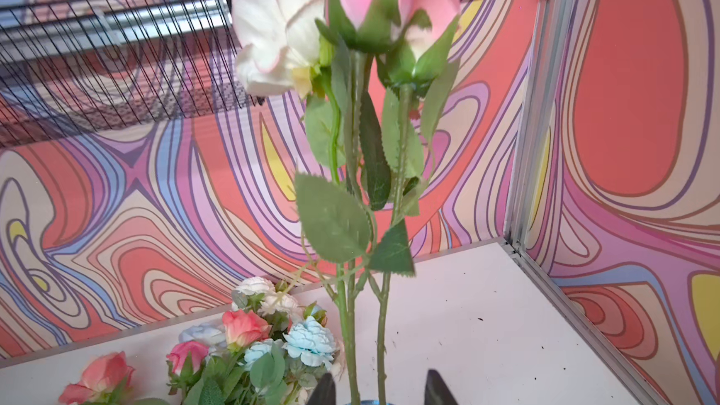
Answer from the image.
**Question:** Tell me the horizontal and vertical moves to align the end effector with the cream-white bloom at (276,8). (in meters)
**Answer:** 0.053 to the left and 0.120 up

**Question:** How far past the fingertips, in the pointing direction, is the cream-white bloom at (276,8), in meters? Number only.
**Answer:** 0.130

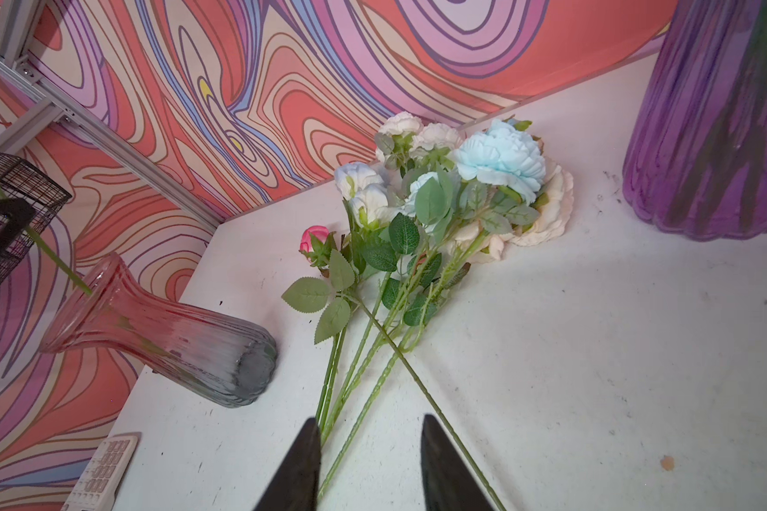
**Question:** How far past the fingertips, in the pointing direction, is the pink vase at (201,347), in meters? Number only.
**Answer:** 0.199

